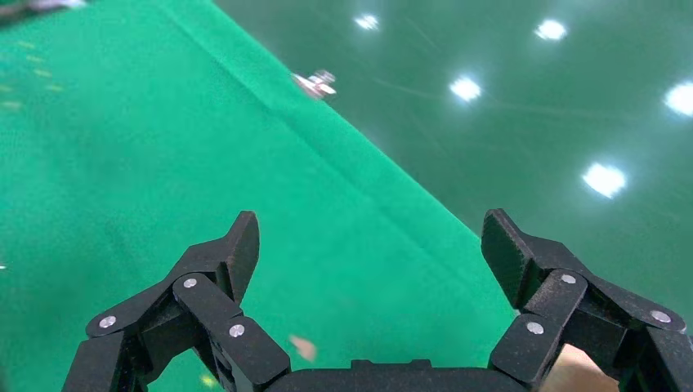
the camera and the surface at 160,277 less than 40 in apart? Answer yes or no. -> Yes.
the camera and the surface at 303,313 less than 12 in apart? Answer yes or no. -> No.
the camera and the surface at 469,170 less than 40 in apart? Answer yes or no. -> Yes.
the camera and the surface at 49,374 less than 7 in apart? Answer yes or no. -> No.
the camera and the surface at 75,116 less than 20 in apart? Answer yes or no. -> No.
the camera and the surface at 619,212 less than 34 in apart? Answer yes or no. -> Yes.
